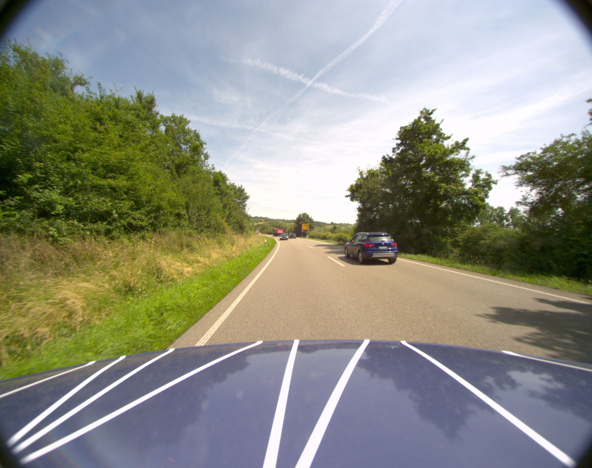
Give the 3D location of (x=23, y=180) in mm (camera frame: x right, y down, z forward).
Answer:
(-8151, -1646, 6190)

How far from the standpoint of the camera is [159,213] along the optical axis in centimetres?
1072

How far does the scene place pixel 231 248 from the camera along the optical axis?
16331 millimetres

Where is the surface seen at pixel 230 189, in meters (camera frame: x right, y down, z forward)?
(-14.44, -10.26, 45.29)

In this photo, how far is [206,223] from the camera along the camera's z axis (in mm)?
15457

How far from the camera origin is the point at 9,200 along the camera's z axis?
555cm

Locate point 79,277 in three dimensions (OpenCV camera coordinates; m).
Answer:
(-6.46, 1.23, 6.17)

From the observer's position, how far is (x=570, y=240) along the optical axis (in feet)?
23.9

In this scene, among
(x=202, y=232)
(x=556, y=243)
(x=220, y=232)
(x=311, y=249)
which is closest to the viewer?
(x=556, y=243)

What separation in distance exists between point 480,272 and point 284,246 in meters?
20.2

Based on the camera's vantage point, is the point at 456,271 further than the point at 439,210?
No

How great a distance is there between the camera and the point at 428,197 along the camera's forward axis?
1387cm

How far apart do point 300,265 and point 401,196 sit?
1182 cm

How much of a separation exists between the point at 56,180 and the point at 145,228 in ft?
9.55

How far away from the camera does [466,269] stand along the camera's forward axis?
8127mm

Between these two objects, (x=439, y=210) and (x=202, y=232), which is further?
(x=202, y=232)

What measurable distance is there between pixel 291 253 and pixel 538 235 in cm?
1341

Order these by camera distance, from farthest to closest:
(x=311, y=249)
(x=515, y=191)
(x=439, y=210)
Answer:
(x=311, y=249)
(x=439, y=210)
(x=515, y=191)

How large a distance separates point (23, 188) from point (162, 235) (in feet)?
18.1

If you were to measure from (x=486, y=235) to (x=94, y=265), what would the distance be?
42.2 metres

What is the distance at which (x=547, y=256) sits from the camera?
7.58 metres

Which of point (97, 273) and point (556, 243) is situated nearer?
point (97, 273)

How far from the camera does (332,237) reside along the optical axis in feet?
129
